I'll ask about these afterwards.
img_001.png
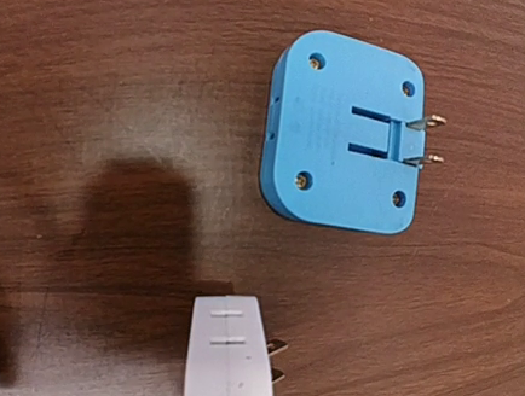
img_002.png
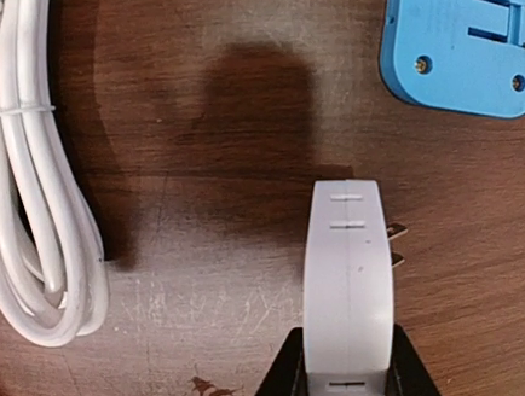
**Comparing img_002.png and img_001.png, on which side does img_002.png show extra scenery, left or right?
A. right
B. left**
B.

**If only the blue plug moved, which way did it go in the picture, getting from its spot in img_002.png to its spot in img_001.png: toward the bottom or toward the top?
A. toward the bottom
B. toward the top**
A.

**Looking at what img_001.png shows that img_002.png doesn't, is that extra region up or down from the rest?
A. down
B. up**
B.

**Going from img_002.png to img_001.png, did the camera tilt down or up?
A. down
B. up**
B.

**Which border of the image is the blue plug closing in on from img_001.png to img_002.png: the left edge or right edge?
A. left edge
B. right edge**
B.

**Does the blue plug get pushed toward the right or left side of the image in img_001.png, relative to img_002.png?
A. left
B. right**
A.

